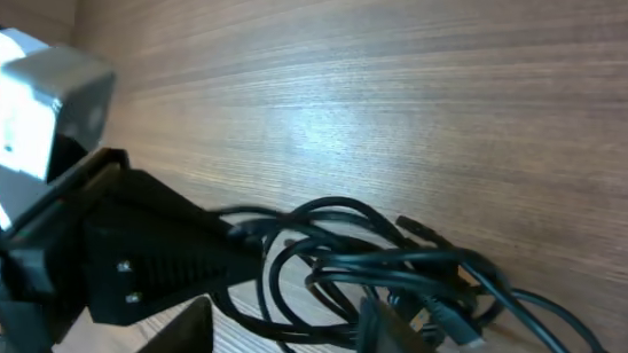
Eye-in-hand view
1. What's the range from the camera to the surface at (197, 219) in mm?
175
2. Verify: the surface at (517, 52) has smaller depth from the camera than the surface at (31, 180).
no
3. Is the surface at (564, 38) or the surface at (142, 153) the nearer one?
surface at (564, 38)
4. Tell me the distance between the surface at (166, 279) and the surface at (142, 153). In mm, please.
448
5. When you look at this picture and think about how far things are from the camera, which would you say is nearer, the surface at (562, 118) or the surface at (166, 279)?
surface at (166, 279)
